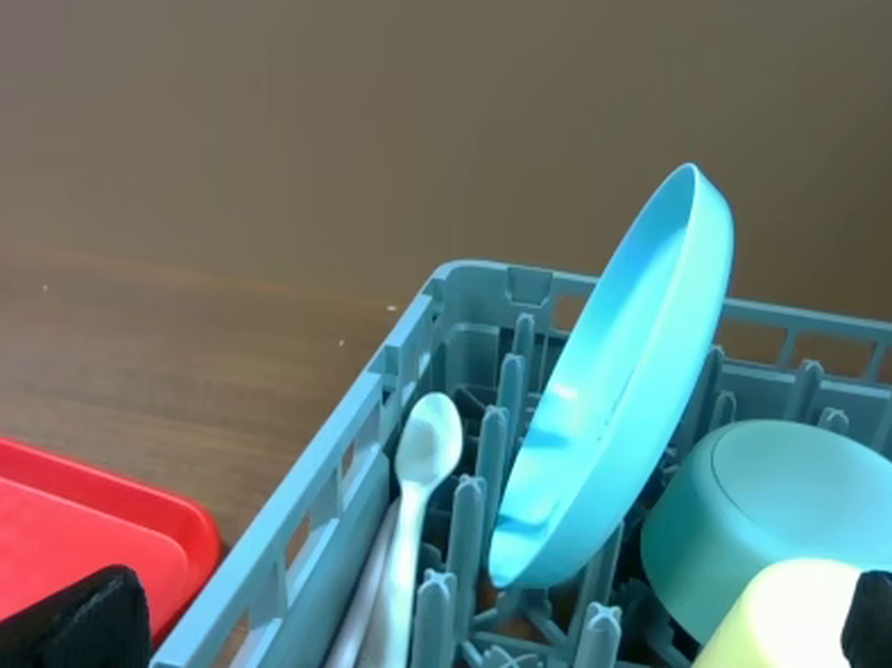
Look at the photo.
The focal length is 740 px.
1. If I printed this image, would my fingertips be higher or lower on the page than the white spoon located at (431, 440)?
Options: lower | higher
lower
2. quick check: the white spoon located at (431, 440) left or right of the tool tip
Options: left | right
left
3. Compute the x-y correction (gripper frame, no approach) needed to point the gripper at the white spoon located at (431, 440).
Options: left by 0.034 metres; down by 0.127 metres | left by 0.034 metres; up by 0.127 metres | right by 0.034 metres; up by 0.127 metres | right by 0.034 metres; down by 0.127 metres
left by 0.034 metres; down by 0.127 metres
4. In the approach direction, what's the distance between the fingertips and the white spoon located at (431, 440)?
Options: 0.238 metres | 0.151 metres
0.238 metres
